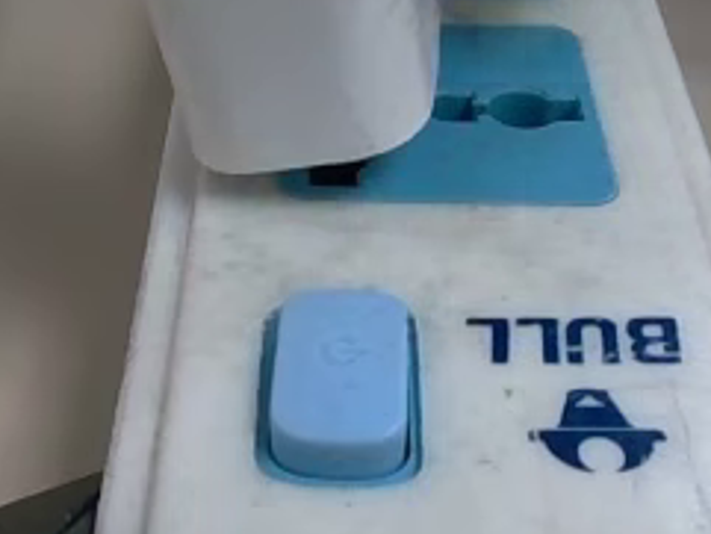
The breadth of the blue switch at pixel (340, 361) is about 1.2 cm.
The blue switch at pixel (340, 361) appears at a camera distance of 9.2 cm.
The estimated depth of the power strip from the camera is 8.9 cm.
